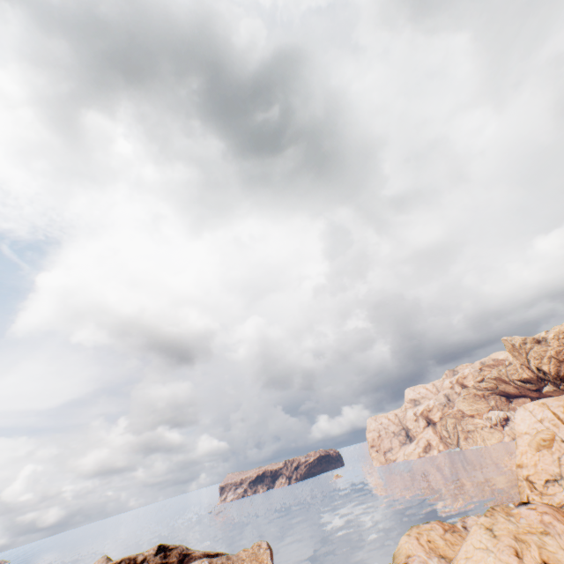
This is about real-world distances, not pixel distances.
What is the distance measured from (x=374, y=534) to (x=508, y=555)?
236 ft

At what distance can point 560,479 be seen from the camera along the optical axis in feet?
193

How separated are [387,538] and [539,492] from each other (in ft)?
116

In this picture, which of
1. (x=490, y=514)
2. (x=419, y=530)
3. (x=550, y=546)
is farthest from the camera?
(x=419, y=530)

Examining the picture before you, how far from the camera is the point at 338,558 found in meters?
65.2

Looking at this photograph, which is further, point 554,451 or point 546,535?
point 554,451

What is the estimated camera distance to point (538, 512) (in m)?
22.0

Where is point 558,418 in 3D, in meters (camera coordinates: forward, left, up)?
(61.31, -60.07, -29.60)

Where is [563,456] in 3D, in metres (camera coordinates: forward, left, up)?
(59.34, -59.25, -36.63)

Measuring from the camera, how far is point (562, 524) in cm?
2058

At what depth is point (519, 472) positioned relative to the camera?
65.2 m

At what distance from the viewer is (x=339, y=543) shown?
7375 centimetres

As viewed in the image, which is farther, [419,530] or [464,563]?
[419,530]

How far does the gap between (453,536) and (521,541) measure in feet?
94.7

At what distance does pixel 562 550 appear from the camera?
1909cm

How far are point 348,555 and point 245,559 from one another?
2405 cm

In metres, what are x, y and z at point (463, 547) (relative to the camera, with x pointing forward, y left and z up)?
(21.95, -14.10, -20.68)

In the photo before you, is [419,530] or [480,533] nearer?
[480,533]

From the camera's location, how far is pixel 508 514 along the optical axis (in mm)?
22453

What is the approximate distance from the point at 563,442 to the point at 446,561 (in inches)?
2121

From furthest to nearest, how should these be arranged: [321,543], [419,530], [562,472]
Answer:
[321,543] > [562,472] > [419,530]

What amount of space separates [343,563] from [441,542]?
115 feet

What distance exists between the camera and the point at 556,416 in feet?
202
